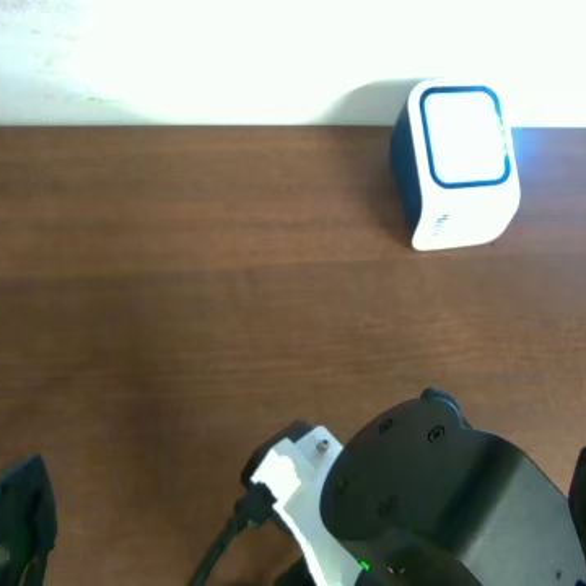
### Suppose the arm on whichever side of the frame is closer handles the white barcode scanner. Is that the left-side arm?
no

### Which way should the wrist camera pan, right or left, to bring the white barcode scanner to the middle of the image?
right

